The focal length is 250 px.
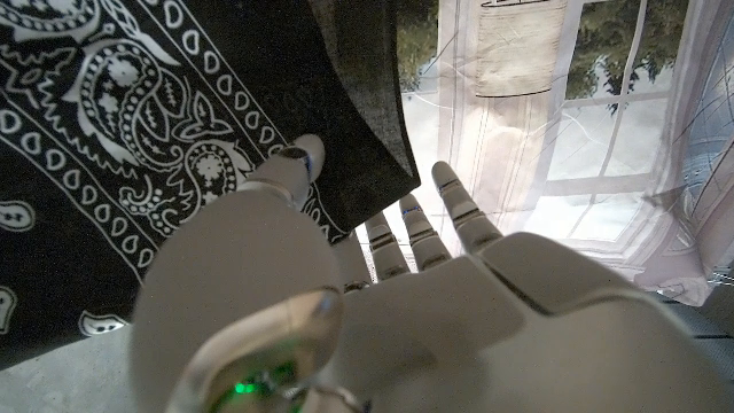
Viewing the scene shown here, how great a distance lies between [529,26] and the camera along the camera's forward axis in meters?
0.35

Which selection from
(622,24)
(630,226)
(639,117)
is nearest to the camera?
(622,24)

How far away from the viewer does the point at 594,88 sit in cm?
38.1

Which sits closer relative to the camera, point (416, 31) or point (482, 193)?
point (416, 31)

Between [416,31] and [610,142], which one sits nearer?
[416,31]

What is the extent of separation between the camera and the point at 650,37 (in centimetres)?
36.1

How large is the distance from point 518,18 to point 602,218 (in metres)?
0.36

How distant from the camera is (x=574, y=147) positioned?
0.41m

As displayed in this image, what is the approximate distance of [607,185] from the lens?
43.8 cm

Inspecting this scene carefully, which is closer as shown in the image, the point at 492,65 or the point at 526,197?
the point at 492,65

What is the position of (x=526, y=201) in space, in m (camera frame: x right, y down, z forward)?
(0.304, -0.020, 0.469)

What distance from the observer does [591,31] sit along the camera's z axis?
35.4 centimetres

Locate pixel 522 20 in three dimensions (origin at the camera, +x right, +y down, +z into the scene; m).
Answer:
(0.221, -0.243, 0.351)

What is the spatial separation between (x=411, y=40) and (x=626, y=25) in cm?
29.5

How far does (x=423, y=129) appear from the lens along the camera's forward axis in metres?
0.41

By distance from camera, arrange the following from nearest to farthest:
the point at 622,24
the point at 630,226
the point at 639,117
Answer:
the point at 622,24, the point at 639,117, the point at 630,226

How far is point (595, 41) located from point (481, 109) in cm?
16.7

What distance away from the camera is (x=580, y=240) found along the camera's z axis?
1.681 ft

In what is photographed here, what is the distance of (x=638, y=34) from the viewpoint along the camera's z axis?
35.8 cm

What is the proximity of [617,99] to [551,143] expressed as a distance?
0.330 feet

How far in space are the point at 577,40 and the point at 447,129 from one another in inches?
7.83

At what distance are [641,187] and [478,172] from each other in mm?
276

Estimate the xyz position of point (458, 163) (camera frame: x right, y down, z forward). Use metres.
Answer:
(0.167, -0.079, 0.441)
